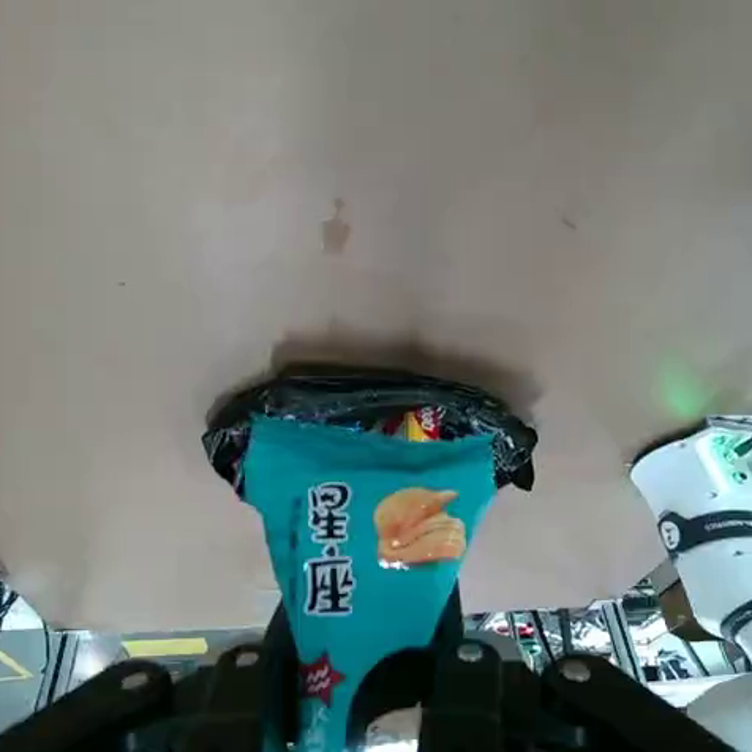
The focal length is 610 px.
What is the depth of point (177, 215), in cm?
48.9
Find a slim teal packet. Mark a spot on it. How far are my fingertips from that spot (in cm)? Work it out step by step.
Where the fingertips would meet: at (377, 596), depth ≈ 15.6 cm
Slim teal packet: at (372, 514), depth ≈ 13.2 cm
Ahead = object depth − fingertip depth = 13.2 − 15.6 = -2.4 cm
Right of the fingertips ≈ 0.0 cm
Down from the fingertips ≈ -2.6 cm
Distance = √(ahead² + right² + down²) = √((-2.4)² + 0.0² + (-2.6)²) = 3.5 cm
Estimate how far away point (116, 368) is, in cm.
62.0
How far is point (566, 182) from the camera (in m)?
0.502
